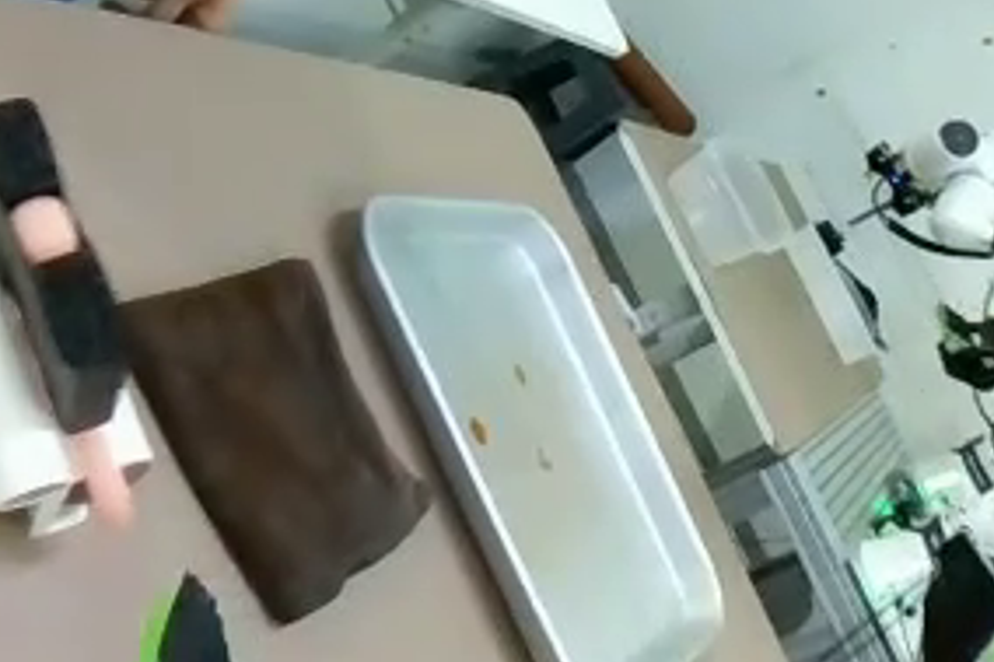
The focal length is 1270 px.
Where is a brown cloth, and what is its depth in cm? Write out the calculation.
Location: (285, 460)
Edges: (204, 284), (353, 574)
Size in pixels = sqrt((353 - 204)^2 + (574 - 284)^2) = 326 px
Physical size: about 16.0 cm
Distance from the camera = focal length * physical size / size in pixels = 1270 * 16.0 / 326 = 62.3 cm
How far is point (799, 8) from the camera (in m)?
3.986
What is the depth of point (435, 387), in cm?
73.7
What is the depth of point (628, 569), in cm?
88.4
